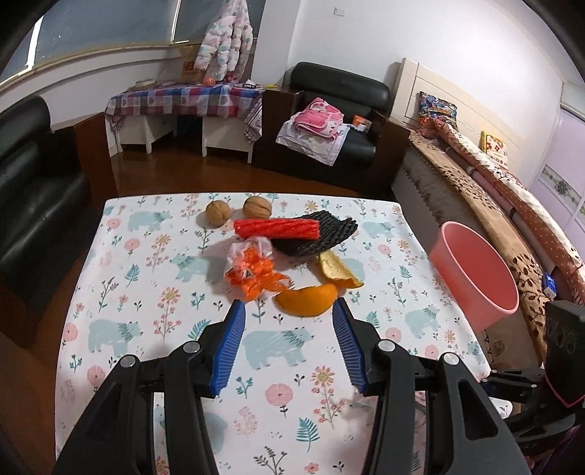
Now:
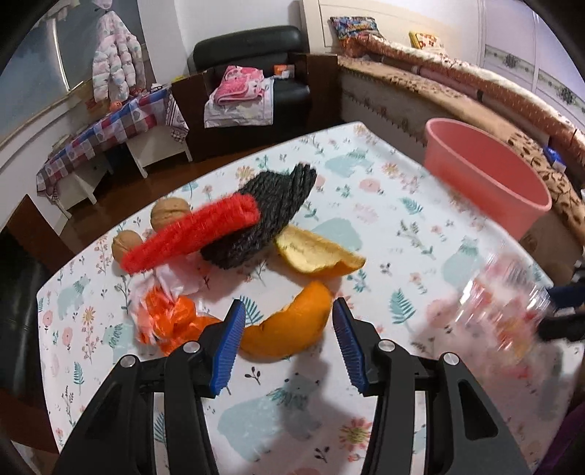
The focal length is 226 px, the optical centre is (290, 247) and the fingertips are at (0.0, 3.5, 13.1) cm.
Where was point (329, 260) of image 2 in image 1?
[344, 277]
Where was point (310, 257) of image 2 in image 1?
[334, 271]
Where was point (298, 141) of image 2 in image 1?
[352, 200]
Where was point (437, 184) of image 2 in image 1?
[428, 266]
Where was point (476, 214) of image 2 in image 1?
[446, 295]
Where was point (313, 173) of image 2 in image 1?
[355, 227]
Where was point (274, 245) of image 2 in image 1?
[317, 256]
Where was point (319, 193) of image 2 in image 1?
[351, 240]
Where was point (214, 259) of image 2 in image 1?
[281, 248]
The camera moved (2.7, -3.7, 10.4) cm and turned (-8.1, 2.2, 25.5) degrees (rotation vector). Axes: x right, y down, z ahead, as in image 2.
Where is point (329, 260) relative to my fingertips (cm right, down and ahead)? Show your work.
Same point in image 1: (344, 277)
Lens distortion: small
Without the rotation = (344, 277) rotated by (8.1, -2.2, -25.5) degrees = (336, 222)
Shift in y = 222 - 260 = -38 px
Pixels from centre = 222 - 247 = -25 px
Depth = (focal length × move down - pixels from centre × move ahead) / shift = (226 × (-3.7) - (-25) × 10.4) / (-38) = (-836.2 - (-260)) / (-38) = -576.2 / (-38) = 15.2 cm
Right of the camera = (x - centre x) × depth / focal length = (329 - 290) × 15.2 / 226 = 2.6 cm
Down from the camera = (y - centre y) × depth / focal length = (260 - 247) × 15.2 / 226 = 0.9 cm
From the fingertips = (right, down, depth) - fingertips = (2.6, 0.9, 15.2) - (0.0, 3.5, 13.1) = (2.6, -2.6, 2.1) cm
Would closing now pinch that exact spot? no
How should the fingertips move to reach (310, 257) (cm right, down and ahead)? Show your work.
Same point in image 1: (334, 271)
Lens distortion: small
Without the rotation = (334, 271) rotated by (8.1, -2.2, -25.5) degrees = (324, 221)
Shift in y = 221 - 257 = -36 px
Pixels from centre = 221 - 247 = -26 px
Depth = (focal length × move down - pixels from centre × move ahead) / shift = (226 × (-3.7) - (-26) × 10.4) / (-36) = (-836.2 - (-270.4)) / (-36) = -565.8 / (-36) = 15.7 cm
Right of the camera = (x - centre x) × depth / focal length = (310 - 290) × 15.7 / 226 = 1.4 cm
Down from the camera = (y - centre y) × depth / focal length = (257 - 247) × 15.7 / 226 = 0.7 cm
From the fingertips = (right, down, depth) - fingertips = (1.4, 0.7, 15.7) - (0.0, 3.5, 13.1) = (1.4, -2.8, 2.6) cm
Would closing now pinch that exact spot? no
